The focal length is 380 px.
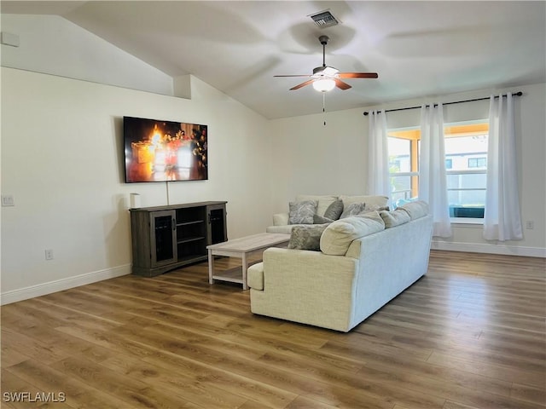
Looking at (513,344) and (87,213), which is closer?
(513,344)

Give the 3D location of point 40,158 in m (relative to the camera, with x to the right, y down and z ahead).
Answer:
(-2.62, -0.52, 4.31)

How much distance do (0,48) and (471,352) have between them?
5.30 meters

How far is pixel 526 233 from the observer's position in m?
5.52

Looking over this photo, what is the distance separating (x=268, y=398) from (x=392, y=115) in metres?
5.46

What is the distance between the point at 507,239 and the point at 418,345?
3.74 meters

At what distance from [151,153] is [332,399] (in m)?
4.23

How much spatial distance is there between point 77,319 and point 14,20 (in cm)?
338

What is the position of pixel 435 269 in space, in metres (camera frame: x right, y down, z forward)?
(2.09, 0.84, 4.93)

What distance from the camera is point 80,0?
424 cm

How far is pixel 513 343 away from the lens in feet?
9.04

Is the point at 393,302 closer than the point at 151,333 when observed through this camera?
No

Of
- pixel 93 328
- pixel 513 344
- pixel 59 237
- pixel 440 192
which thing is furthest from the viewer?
pixel 440 192

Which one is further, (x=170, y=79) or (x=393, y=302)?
(x=170, y=79)

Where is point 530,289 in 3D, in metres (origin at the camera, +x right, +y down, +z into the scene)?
(2.69, 0.89, 4.01)

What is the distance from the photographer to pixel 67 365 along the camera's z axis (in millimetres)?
2621

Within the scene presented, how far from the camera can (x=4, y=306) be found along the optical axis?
3951 millimetres

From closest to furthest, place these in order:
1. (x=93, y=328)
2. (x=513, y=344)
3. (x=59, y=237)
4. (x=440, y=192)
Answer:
(x=513, y=344), (x=93, y=328), (x=59, y=237), (x=440, y=192)

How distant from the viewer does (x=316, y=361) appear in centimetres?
257

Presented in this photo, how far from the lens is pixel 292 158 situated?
7.66 m

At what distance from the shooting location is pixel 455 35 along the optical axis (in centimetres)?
426

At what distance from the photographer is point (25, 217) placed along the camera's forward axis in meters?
4.20

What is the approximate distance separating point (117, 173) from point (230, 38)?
2290 millimetres
